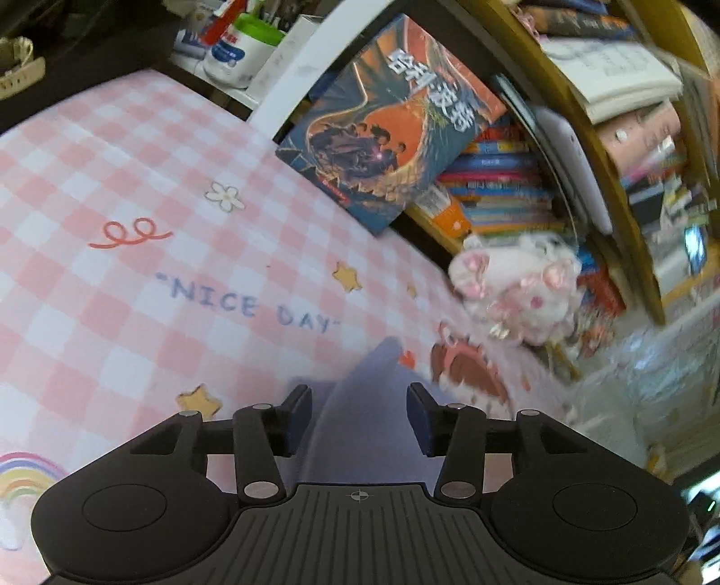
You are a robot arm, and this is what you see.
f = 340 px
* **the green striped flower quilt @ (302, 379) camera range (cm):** green striped flower quilt not found
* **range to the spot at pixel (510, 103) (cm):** 36
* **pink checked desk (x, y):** (135, 180)
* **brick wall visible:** false
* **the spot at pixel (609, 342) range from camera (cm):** 69
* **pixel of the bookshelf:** (517, 189)
